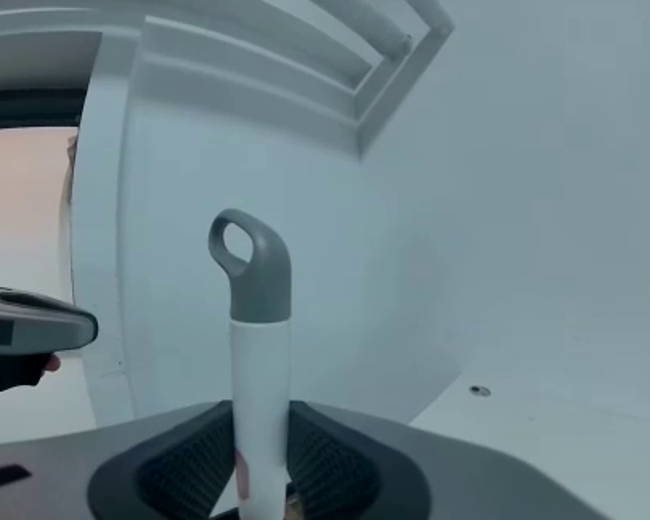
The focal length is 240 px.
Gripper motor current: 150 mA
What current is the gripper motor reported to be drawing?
The gripper motor is drawing 150 mA.
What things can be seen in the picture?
A white and grey handle, gripper fingers, pale walls, a grey and black device
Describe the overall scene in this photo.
A wrist or hand-held camera looks out over a dark gripper holding an upright white handle with a grey looped end. Behind it are plain pale walls meeting in a corner, with white trim or rails near the top. On the left there is an opening with a lighter, pinkish area beyond, and part of a grey and black device pokes into view.
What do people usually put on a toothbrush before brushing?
Toothpaste
quick q: the point at (x=169, y=199) under 100 cm from the cam? Yes or no?
yes
